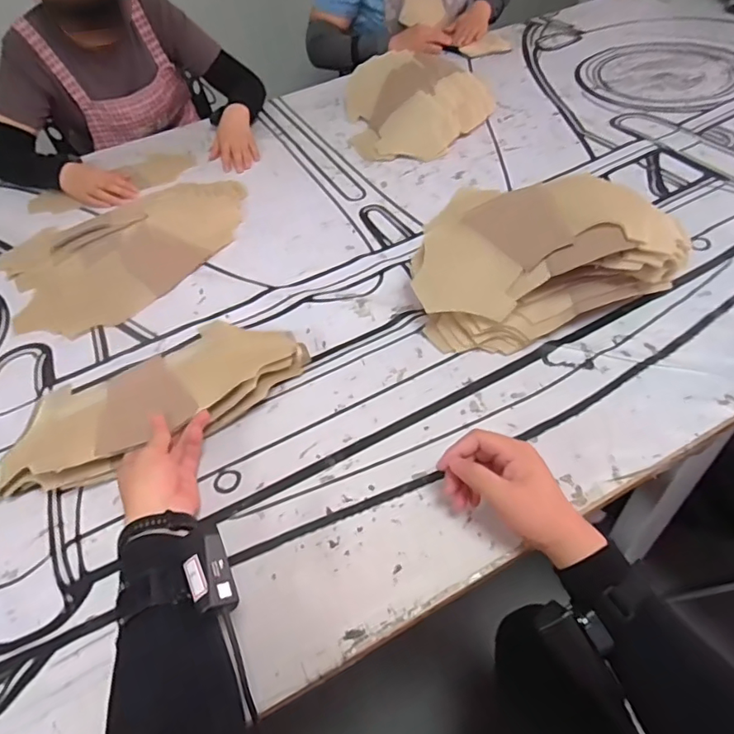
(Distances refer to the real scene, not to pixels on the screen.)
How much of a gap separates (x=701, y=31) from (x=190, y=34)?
1064 millimetres

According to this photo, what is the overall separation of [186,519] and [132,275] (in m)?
0.457

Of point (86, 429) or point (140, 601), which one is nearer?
point (140, 601)

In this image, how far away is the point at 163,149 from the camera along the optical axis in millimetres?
1127

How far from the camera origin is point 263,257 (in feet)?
2.701

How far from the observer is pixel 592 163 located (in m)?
0.862

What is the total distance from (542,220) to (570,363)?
0.178 metres

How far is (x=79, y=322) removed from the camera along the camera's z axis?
783mm

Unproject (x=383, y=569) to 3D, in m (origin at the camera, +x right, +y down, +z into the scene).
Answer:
(0.018, 0.196, 0.512)

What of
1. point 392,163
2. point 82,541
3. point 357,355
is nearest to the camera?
point 82,541

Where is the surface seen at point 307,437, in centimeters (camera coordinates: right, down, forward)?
(-6.8, 8.2, 61.5)

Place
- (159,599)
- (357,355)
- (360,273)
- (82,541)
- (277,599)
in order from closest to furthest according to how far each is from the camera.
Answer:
1. (159,599)
2. (277,599)
3. (82,541)
4. (357,355)
5. (360,273)

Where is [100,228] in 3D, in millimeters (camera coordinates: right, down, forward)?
(-432, -227, 856)

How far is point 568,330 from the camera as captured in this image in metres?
0.647

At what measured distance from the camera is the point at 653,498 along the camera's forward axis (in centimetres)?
70.7

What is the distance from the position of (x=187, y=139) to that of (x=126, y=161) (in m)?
0.135

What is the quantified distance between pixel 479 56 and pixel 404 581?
116.3cm

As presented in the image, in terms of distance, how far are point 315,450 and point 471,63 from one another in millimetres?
1007

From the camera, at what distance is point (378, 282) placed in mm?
759

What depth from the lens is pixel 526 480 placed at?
1.518 feet

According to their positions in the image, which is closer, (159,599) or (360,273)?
(159,599)

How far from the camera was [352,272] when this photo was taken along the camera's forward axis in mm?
783

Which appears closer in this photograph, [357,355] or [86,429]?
[86,429]
